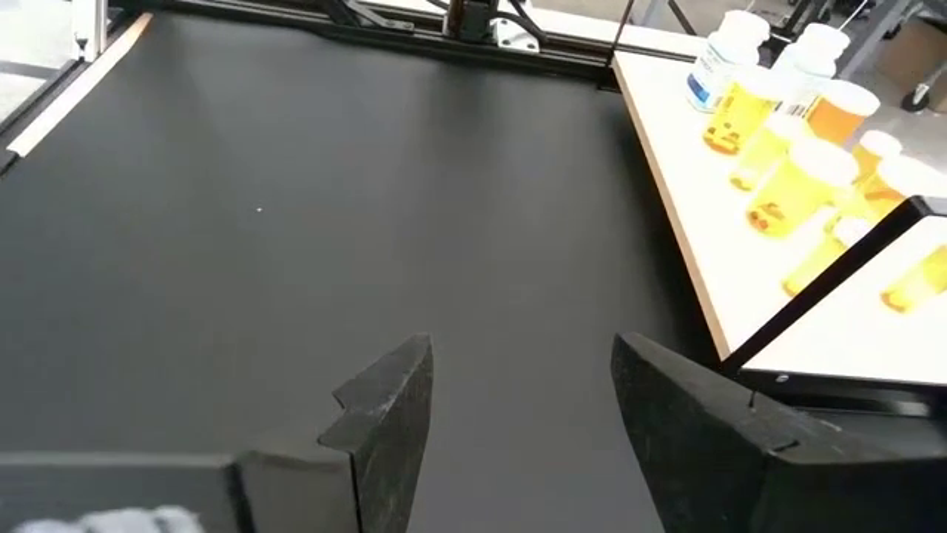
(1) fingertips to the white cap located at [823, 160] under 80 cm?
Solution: Yes
